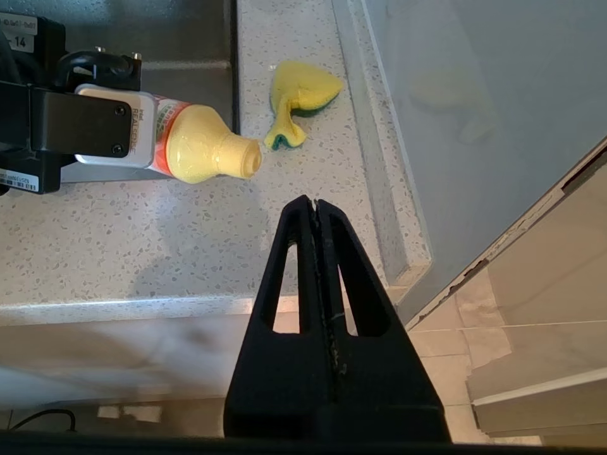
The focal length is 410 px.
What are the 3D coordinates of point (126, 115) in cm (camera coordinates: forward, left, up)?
(19.6, 8.8, 5.6)

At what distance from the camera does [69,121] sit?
0.185 m

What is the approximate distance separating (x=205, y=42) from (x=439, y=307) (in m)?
0.358

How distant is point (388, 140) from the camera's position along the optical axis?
0.986 feet

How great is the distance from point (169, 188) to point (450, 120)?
0.206 m

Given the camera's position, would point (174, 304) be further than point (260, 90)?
No

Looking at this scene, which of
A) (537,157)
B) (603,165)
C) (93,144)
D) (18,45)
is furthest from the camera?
(18,45)

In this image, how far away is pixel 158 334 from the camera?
35.9 centimetres

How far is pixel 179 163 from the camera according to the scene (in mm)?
232

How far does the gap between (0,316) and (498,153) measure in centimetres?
33.2

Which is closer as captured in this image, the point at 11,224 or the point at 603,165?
the point at 603,165

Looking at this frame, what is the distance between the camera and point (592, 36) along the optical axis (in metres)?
0.137

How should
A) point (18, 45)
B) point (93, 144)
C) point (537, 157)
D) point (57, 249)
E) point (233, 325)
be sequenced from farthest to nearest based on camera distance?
point (233, 325)
point (57, 249)
point (18, 45)
point (93, 144)
point (537, 157)

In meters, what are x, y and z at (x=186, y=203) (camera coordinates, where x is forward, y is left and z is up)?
(0.309, 0.091, 0.019)

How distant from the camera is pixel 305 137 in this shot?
33.0 cm

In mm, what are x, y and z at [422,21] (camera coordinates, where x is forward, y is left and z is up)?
(254, -73, 127)

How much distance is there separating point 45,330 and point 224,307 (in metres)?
0.162

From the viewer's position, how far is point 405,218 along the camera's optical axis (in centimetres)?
27.6

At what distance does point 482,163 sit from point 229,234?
176mm

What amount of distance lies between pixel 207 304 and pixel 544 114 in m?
0.227

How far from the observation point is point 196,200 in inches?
12.24

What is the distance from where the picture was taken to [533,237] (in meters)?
0.193

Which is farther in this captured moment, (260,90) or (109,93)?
(260,90)
